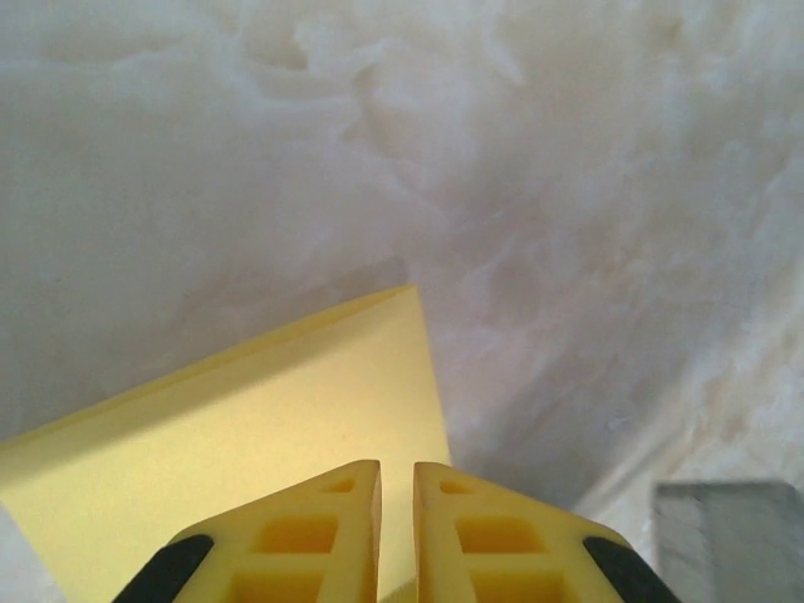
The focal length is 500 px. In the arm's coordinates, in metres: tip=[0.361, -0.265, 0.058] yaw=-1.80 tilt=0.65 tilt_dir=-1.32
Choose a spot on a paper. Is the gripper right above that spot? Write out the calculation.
Paper: at (333, 390)
Where the gripper would land: (307, 415)
Error right in the image ≈ 0.008 m
Error up in the image ≈ 0.006 m
Image right, in the arm's axes = (cos(yaw), sin(yaw)) = (cos(-1.80), sin(-1.80)) = (-0.227, -0.974)
Image up, in the arm's axes = (-sin(yaw), cos(yaw)) = (0.974, -0.227)
Move = error right · image right + error up · image up = 0.008 · (-0.227, -0.974) + 0.006 · (0.974, -0.227) = (0.004, -0.009) m
New position = tip + move = (0.361, -0.265) + (0.004, -0.009) = (0.365, -0.274) m
Length of the move = √(0.004² + (-0.009)²) = 0.010 m
Lined up (within 0.02 m)? 0.010 < 0.02, so yes
